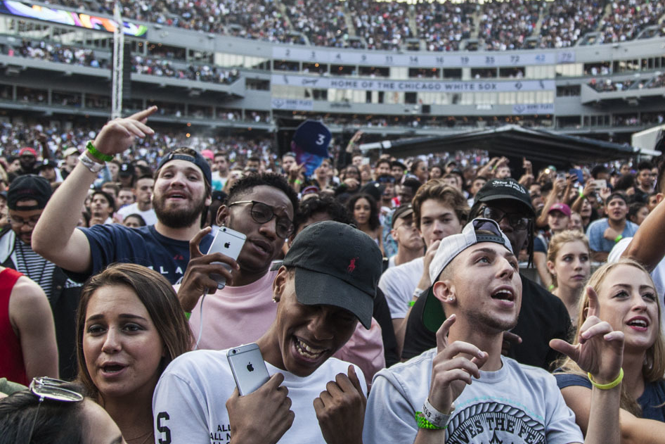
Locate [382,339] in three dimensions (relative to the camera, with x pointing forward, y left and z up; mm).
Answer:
(3597, -255, -578)

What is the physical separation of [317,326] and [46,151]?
24645mm

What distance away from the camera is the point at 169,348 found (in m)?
2.78

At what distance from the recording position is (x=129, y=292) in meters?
2.75

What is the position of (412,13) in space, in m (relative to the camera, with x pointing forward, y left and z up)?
(60.40, -6.86, 17.72)

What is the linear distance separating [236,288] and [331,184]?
6741 millimetres

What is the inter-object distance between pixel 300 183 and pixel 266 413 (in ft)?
27.3

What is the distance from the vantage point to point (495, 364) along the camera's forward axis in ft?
8.27

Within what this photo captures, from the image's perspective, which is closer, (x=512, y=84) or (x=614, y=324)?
(x=614, y=324)

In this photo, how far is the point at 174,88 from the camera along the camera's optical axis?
169 ft

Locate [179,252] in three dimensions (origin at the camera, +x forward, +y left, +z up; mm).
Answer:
(4233, 850, -170)

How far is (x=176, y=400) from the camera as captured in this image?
2.26 metres

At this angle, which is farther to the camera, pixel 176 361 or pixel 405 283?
pixel 405 283

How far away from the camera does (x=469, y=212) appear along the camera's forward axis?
189 inches

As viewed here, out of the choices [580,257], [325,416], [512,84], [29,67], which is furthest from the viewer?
[512,84]

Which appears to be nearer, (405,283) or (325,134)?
(405,283)

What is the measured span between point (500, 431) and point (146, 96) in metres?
52.1

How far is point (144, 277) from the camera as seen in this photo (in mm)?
2778

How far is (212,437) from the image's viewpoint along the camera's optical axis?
2259 millimetres

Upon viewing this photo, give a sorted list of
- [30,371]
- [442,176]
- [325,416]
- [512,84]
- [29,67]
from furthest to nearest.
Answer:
[512,84]
[29,67]
[442,176]
[30,371]
[325,416]

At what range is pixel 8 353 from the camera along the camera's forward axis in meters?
3.61

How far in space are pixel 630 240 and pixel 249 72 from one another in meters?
53.3

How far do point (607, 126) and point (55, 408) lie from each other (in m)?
55.4
